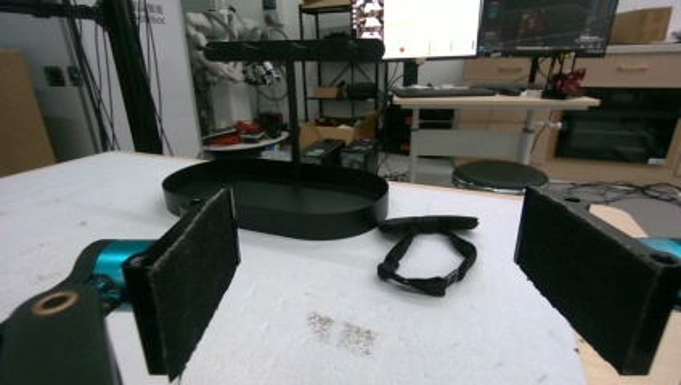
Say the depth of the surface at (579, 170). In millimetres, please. Approx. 2334 mm.
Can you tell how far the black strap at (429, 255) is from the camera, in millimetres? Approx. 324 mm.
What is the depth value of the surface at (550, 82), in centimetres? Approx. 145.3 cm.
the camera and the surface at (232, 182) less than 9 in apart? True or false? False.
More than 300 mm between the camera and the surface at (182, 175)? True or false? True.
